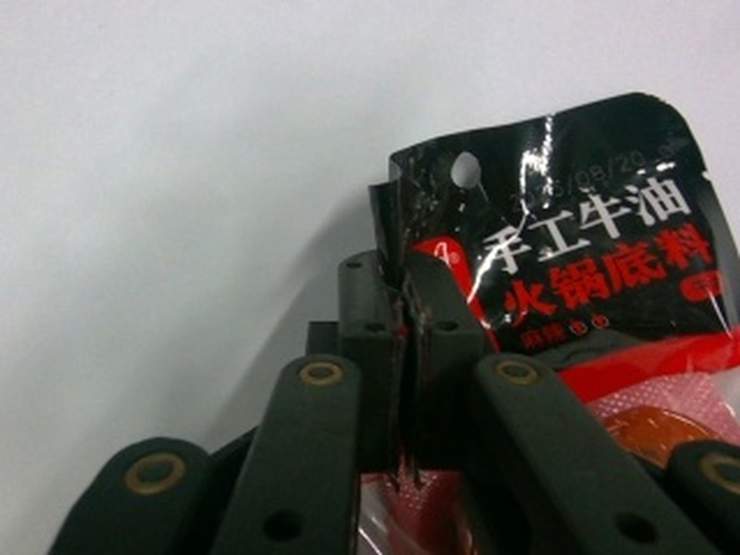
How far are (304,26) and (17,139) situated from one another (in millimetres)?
81

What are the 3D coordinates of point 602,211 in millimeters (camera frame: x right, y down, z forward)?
(45, -13, 100)

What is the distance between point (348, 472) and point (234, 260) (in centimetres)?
7.4

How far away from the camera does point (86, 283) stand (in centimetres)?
11.3

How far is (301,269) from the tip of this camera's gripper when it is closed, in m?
0.02

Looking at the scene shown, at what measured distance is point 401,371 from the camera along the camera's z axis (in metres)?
0.08

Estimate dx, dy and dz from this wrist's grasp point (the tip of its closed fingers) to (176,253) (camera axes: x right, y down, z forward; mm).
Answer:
(-49, -8, 4)

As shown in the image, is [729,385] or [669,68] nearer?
[729,385]

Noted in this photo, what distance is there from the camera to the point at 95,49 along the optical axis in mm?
132

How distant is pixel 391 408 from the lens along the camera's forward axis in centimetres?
7.8

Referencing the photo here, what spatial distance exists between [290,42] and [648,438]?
123 millimetres

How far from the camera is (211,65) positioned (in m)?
0.13

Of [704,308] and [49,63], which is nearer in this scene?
[704,308]

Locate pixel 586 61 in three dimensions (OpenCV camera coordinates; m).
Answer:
(0.058, -0.058, 0.137)

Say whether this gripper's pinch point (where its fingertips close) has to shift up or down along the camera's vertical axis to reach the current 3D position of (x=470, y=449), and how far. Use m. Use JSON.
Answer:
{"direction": "down", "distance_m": 0.024}

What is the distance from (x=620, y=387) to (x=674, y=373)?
0.01m

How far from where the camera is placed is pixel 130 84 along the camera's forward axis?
0.13 meters

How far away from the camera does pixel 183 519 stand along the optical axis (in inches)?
1.93

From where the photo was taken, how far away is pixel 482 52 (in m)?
0.14

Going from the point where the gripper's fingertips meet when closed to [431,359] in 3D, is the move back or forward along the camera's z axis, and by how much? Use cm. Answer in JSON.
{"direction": "back", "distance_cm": 3.6}

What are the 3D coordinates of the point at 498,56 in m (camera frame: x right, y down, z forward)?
(0.034, -0.059, 0.136)

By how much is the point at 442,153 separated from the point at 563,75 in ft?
0.19

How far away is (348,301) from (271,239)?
0.04 m

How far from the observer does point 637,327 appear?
0.10 metres

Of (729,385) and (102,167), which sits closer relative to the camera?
(729,385)
